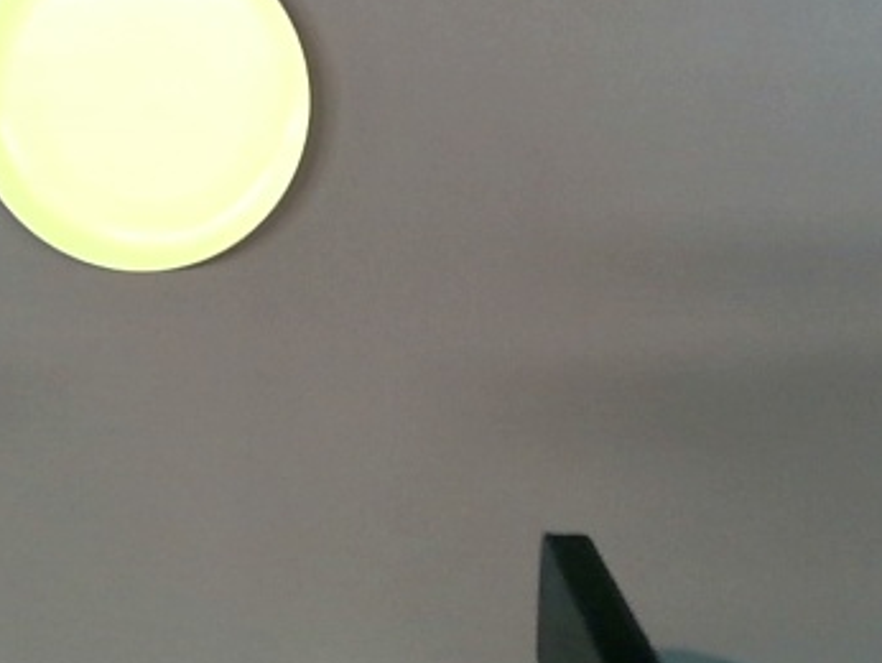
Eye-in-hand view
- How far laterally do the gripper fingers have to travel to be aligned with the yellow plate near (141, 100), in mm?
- Left by 85mm.
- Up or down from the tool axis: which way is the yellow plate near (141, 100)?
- Up.
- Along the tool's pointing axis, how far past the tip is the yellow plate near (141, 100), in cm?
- 38.4cm.
